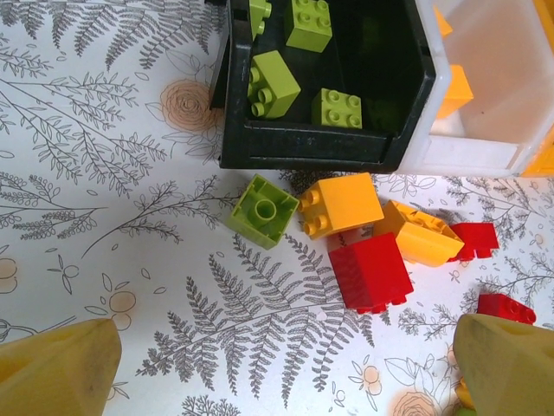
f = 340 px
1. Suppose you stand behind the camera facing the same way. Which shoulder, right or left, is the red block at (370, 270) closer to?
right
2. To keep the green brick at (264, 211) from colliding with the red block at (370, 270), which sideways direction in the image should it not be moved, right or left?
right
